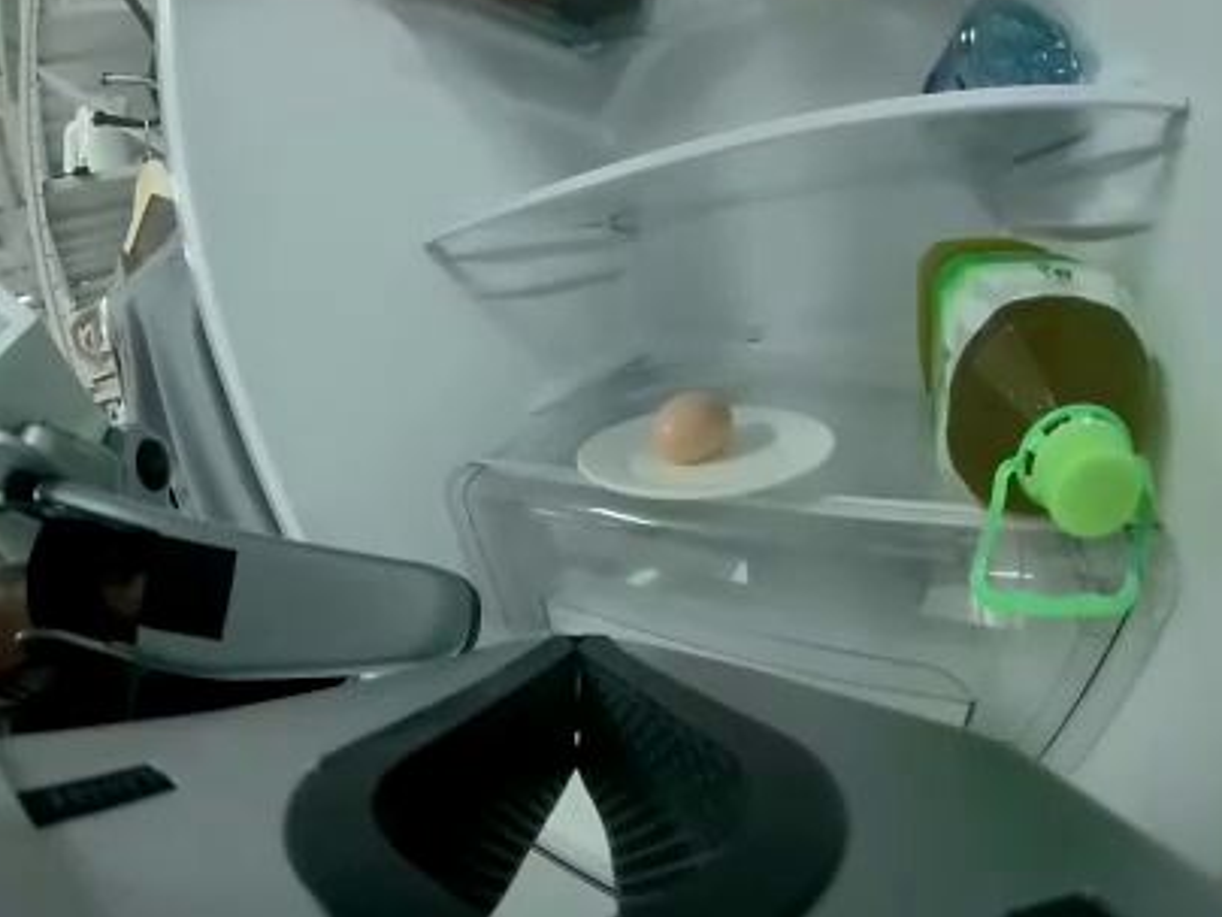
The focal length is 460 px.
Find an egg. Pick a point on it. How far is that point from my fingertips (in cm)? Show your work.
Where the fingertips would meet: pixel (553, 643), depth ~ 10.7 cm
Egg: pixel (694, 422), depth ~ 25.4 cm
Ahead = object depth - fingertip depth = 25.4 - 10.7 = 14.7 cm
Right of the fingertips ~ 7.1 cm
Down from the fingertips ~ -5.6 cm
Distance = sqrt(ahead**2 + right**2 + down**2) = sqrt(14.7**2 + 7.1**2 + (-5.6)**2) = 17.3 cm
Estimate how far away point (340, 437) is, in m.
0.26
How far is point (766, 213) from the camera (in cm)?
41.3
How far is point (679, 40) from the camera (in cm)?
38.0
